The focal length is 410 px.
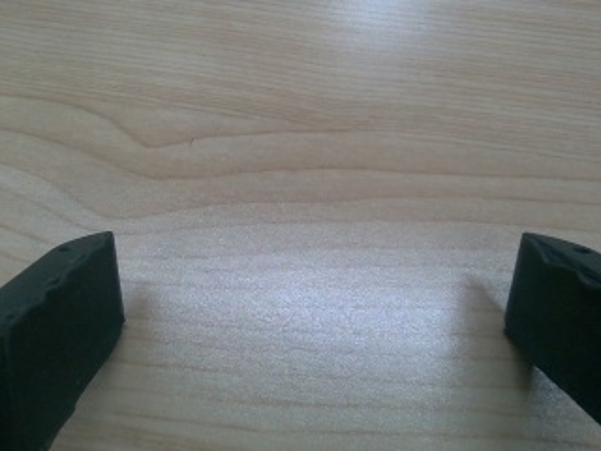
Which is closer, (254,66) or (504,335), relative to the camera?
(504,335)

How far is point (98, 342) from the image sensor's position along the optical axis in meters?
0.075

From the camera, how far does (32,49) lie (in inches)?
5.29

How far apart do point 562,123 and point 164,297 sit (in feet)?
0.422

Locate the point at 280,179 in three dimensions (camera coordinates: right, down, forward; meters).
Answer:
(-0.006, -0.013, 0.116)

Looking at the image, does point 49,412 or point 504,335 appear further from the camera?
point 504,335

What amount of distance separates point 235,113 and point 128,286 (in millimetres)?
61

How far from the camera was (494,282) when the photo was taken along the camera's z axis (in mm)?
105

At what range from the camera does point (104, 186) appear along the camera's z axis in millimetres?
111

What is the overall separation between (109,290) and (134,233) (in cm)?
2.9

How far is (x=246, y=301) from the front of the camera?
99 mm

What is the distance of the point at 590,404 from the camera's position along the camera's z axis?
7.4cm

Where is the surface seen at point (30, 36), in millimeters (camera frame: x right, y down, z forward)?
(-95, -67, 137)

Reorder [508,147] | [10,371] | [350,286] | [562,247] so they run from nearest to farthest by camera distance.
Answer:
[10,371] → [562,247] → [350,286] → [508,147]

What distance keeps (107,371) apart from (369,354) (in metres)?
0.060

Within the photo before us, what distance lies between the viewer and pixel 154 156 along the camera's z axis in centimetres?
11.7

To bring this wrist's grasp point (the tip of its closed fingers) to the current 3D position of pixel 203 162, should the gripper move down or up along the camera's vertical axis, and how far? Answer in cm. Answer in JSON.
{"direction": "up", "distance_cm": 2.7}

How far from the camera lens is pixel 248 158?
0.118 metres

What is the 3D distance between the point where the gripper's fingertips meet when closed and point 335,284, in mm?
13

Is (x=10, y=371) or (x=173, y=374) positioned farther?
(x=173, y=374)

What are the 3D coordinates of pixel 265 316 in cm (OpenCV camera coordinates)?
(-0.8, 2.2, 9.8)

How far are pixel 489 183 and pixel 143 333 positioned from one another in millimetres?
101

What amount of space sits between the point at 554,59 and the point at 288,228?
0.365 feet

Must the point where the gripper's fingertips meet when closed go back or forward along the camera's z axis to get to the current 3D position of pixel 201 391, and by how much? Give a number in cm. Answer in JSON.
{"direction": "back", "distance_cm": 2.3}

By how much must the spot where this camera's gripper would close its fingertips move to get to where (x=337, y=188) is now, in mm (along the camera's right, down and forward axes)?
(8, -19, 3)

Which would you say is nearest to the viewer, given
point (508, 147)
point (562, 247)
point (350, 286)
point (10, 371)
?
point (10, 371)

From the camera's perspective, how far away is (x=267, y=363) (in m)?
0.093
